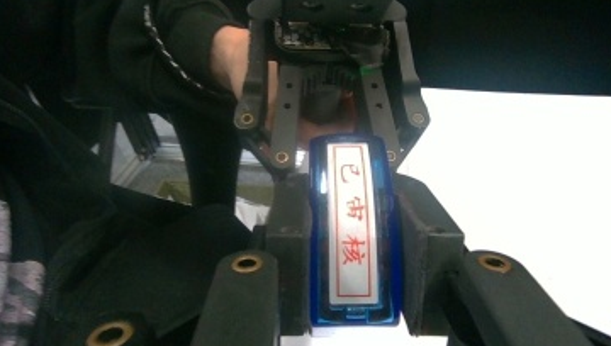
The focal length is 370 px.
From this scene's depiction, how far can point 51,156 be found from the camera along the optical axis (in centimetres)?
33.3

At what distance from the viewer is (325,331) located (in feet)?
0.28

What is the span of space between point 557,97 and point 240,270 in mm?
494

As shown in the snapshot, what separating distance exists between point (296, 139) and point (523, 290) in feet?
0.34

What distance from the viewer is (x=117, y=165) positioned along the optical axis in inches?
59.96

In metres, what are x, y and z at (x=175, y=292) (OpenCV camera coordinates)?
(-0.110, 0.102, 0.311)

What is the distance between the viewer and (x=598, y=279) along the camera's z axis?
258 mm

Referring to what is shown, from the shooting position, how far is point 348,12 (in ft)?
0.51

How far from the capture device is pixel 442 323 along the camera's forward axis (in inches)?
3.02

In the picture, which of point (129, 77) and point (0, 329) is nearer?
point (0, 329)

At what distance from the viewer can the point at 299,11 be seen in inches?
6.15

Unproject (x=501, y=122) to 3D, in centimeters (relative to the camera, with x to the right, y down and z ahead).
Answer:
(21.9, -5.6, 40.6)

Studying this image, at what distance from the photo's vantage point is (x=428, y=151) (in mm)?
381

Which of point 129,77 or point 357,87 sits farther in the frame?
point 129,77

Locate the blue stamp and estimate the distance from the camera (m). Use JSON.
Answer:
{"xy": [355, 231], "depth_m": 0.086}

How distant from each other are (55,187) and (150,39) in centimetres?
16.4

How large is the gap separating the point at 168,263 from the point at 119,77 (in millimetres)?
170

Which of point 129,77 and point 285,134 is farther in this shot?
point 129,77
